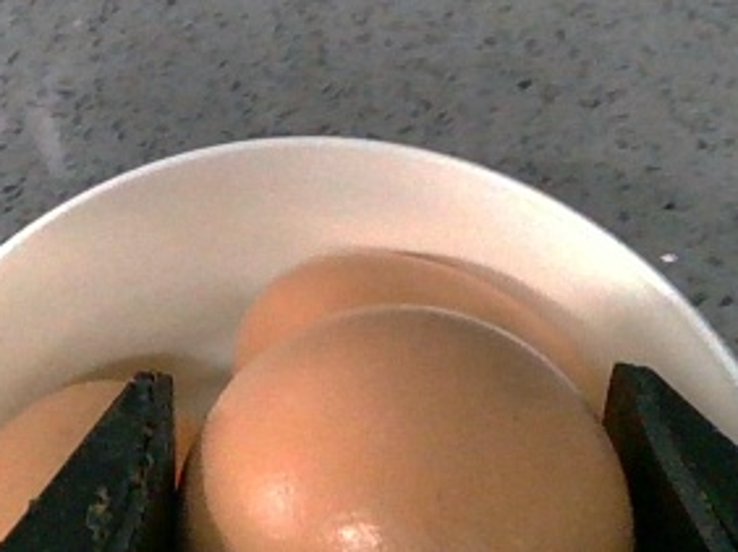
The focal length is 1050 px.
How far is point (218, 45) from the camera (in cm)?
21.7
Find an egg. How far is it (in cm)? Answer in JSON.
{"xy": [412, 540], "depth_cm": 7.8}
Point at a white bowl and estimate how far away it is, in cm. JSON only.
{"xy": [150, 265], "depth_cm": 14.9}
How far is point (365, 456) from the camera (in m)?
0.081
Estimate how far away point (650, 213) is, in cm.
19.0
